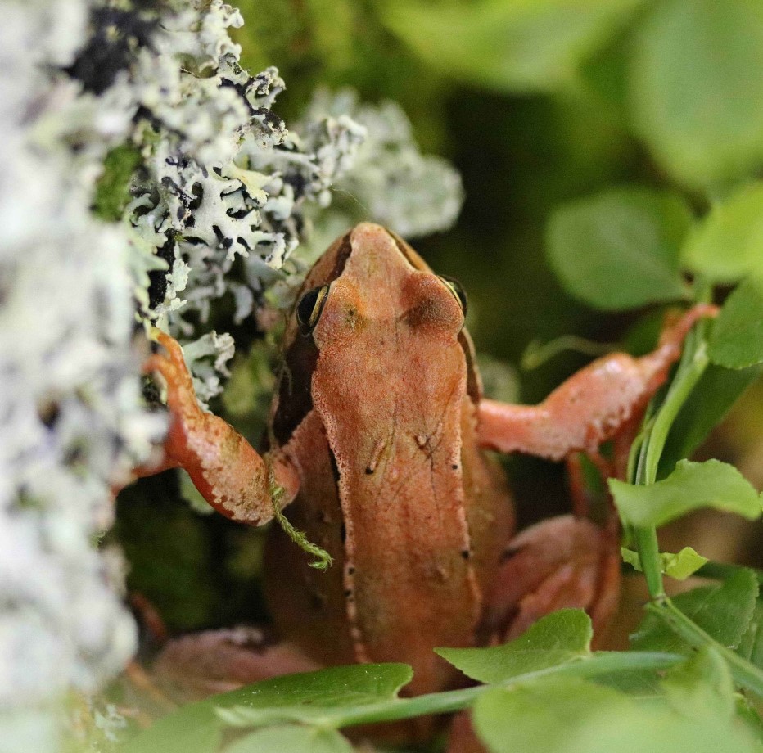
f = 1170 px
**what length is the leaf at (272,705)
A. 28 mm
B. 57 mm**
A

**To grasp the green stem at (456,697), what opening width is needed?**
2 mm

